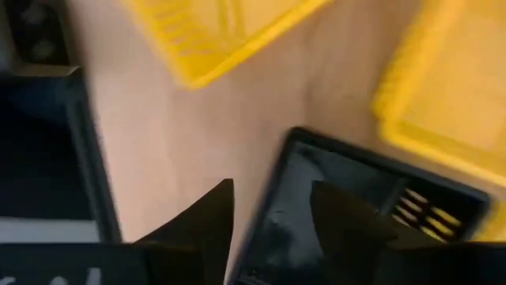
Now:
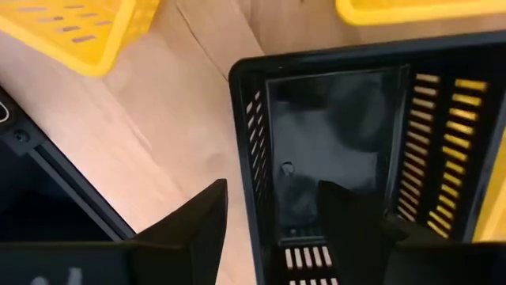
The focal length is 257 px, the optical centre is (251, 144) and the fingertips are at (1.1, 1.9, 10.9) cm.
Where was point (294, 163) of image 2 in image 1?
[285, 212]
